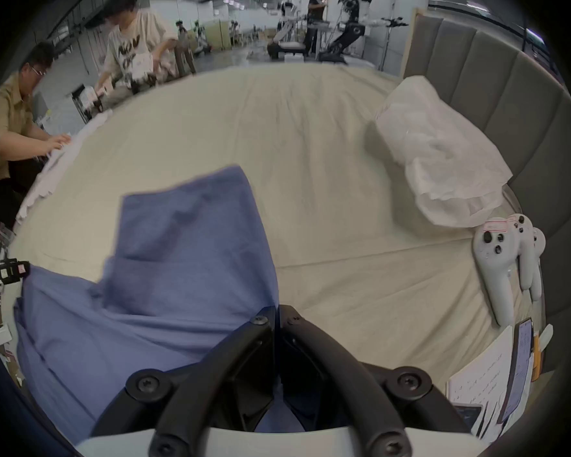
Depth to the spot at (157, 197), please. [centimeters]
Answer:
17.6 cm
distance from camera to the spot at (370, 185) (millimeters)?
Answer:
183 mm
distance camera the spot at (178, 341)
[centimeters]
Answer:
10.9 cm
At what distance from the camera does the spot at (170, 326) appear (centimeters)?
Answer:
11.5 cm
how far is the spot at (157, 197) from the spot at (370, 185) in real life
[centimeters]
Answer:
23.9 cm
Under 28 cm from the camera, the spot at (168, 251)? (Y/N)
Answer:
Y
